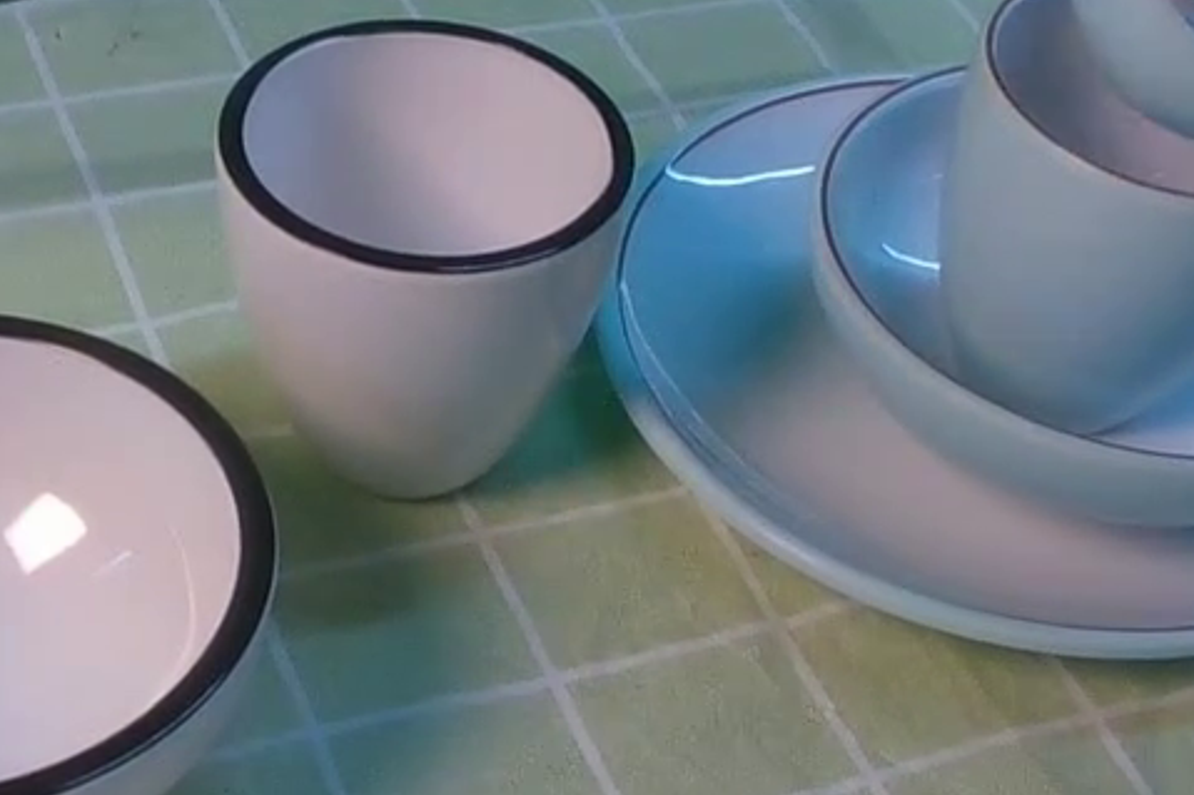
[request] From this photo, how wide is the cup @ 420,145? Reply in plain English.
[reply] 0.068 m wide.
